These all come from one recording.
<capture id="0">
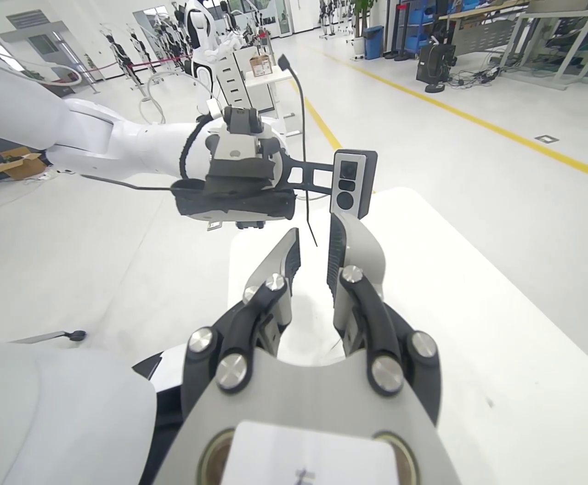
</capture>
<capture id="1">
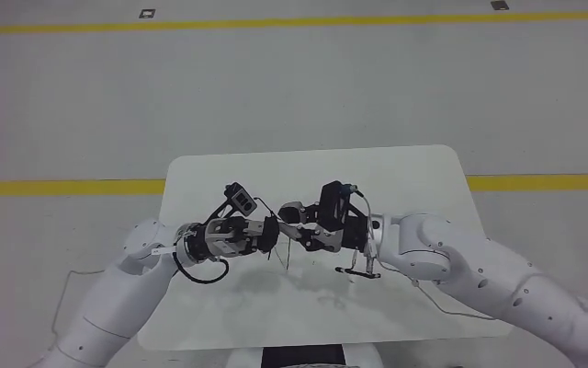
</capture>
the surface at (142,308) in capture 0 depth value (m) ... 1.3
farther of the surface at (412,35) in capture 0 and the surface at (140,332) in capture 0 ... surface at (412,35) in capture 0
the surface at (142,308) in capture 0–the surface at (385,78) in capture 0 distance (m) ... 4.6
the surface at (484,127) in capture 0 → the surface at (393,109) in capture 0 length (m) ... 1.1
